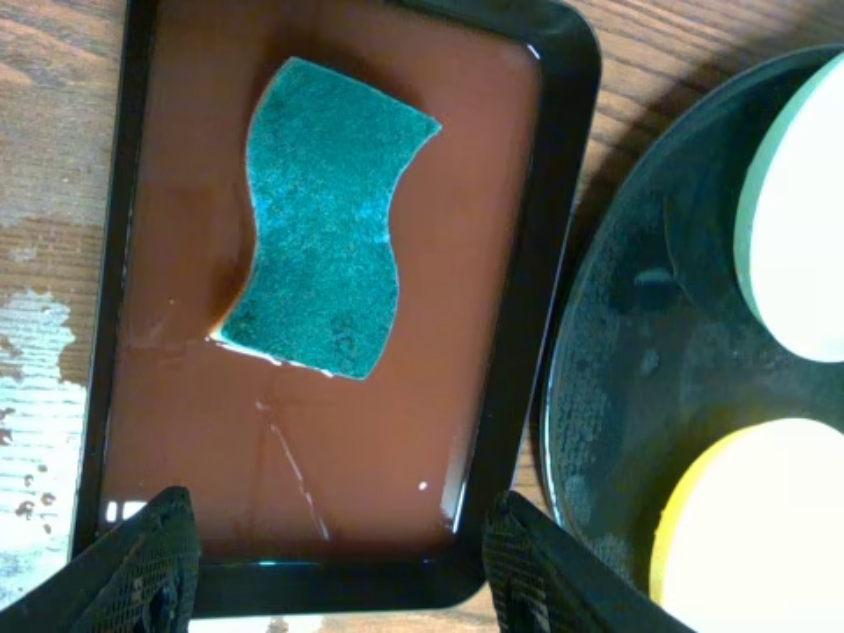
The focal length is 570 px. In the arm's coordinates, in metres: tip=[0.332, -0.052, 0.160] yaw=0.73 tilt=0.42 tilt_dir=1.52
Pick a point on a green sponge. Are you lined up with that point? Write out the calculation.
Green sponge: pixel (334, 138)
Where the gripper would land: (234, 348)
Error right in the picture ≈ 0.041 m
Error up in the picture ≈ 0.082 m
Picture right, in the arm's axes = (cos(yaw), sin(yaw)) = (cos(0.73), sin(0.73)) = (0.745, 0.667)
Picture up, in the arm's axes = (-sin(yaw), cos(yaw)) = (-0.667, 0.745)
Move = error right × picture right + error up × picture up = 0.041 × (0.745, 0.667) + 0.082 × (-0.667, 0.745) = (-0.024, 0.088) m
Goal = tip + move = (0.332, -0.052) + (-0.024, 0.088) = (0.308, 0.036) m
Distance to move = √((-0.024)² + 0.088²) = 0.091 m
Lined up (within 0.02 m)? 0.091 ≥ 0.02, so no
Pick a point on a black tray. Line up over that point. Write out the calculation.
Black tray: pixel (433, 581)
Where the gripper would land: (234, 348)
Error right in the picture ≈ 0.096 m
Error up in the picture ≈ -0.126 m
Picture right, in the arm's axes = (cos(yaw), sin(yaw)) = (cos(0.73), sin(0.73)) = (0.745, 0.667)
Picture up, in the arm's axes = (-sin(yaw), cos(yaw)) = (-0.667, 0.745)
Move = error right × picture right + error up × picture up = 0.096 × (0.745, 0.667) + (-0.126) × (-0.667, 0.745) = (0.156, -0.030) m
Goal = tip + move = (0.332, -0.052) + (0.156, -0.030) = (0.488, -0.082) m
Distance to move = √(0.156² + (-0.030)²) = 0.159 m
Lined up before the move (within 0.02 m)? 0.159 ≥ 0.02, so no
